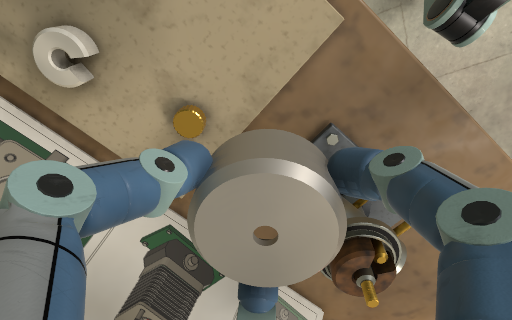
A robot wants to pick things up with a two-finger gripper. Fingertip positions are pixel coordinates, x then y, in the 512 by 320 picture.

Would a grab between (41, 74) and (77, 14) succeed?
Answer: Yes

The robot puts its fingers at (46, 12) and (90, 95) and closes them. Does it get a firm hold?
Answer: Yes

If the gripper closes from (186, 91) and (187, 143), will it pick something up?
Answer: Yes

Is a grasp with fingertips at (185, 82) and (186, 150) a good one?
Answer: Yes

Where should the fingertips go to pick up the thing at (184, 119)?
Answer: [[167, 103], [215, 133]]

